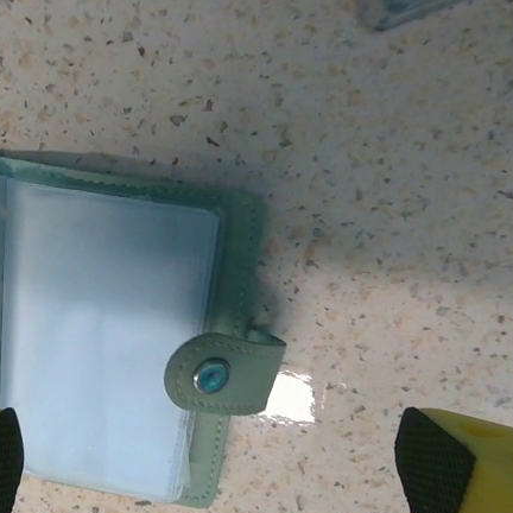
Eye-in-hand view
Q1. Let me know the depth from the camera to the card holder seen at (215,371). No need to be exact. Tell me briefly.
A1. Looks like 0.12 m.

